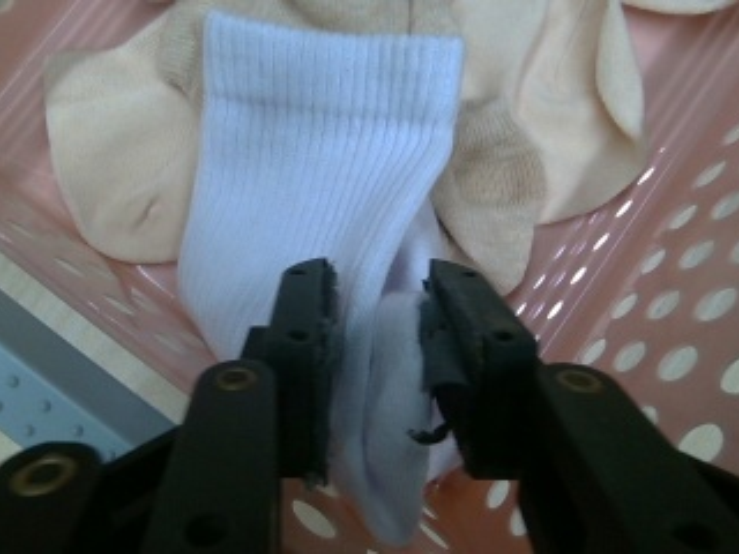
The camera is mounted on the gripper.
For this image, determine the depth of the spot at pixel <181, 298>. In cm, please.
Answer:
About 14.2 cm
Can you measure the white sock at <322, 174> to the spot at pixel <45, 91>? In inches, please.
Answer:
About 3.7 in
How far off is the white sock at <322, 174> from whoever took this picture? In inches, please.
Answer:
About 5.1 in
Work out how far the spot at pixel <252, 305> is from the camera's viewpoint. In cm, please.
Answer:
About 11.7 cm
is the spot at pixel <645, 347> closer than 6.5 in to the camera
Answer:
Yes
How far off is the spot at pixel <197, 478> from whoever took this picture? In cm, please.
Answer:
About 5.1 cm
